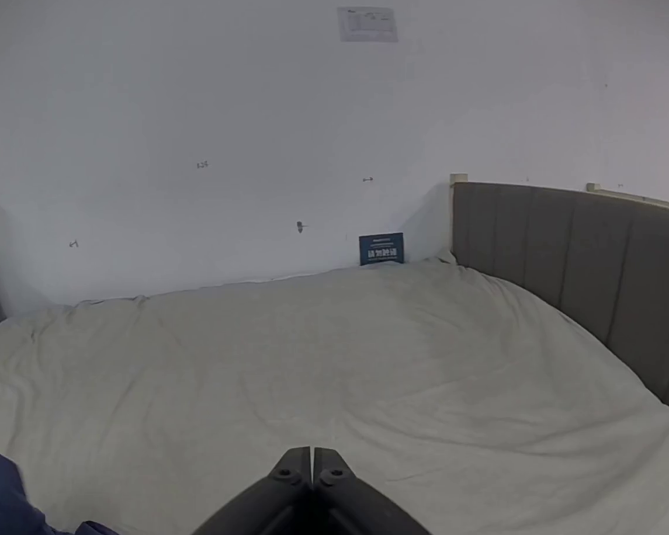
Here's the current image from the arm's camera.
**Question:** Work out whether the point at (433, 517) or the point at (381, 445) is the more distant one. Answer in a sentence.
**Answer:** Looking at the point at (433, 517) and the point at (381, 445), the one further back is the point at (381, 445).

**Question:** What's the difference between how far the point at (338, 197) is and how far the point at (564, 416) is from the camera? Answer in a sentence.
**Answer:** The difference in camera distance, the point at (338, 197) minus the point at (564, 416), is 85.4 cm.

**Question:** Depth of the point at (439, 52) from the viewer? Answer in a sentence.
**Answer:** The range from the camera to the point at (439, 52) is 112.5 cm.

**Question:** Work out how far the point at (27, 308) is from the camera's viewpoint. Tell me briefly.
**Answer:** The point at (27, 308) is at a depth of 114.0 cm.

